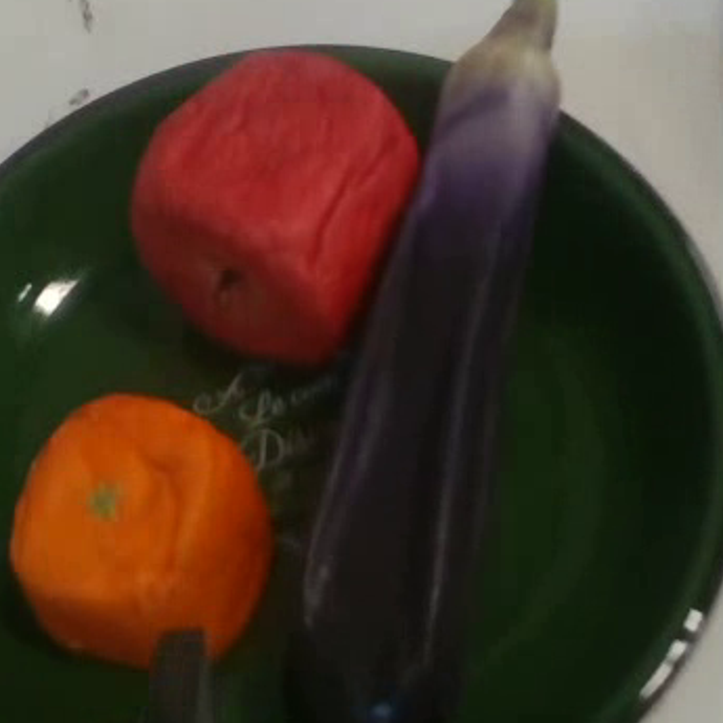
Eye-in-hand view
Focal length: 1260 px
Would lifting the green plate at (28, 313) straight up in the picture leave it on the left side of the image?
yes

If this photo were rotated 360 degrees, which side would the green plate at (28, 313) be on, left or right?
left

